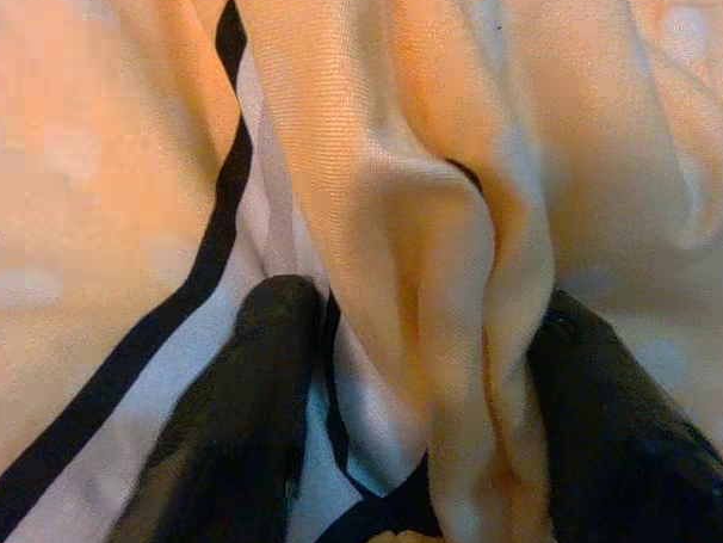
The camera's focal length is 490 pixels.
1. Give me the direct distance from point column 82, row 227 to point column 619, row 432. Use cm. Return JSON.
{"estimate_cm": 9.9}
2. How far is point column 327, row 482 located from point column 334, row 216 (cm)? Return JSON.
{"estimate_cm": 4.9}
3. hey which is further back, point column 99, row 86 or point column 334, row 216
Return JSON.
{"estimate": "point column 99, row 86"}
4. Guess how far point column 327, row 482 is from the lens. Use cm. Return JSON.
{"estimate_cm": 8.7}
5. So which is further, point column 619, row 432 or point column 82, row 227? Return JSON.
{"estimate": "point column 82, row 227"}
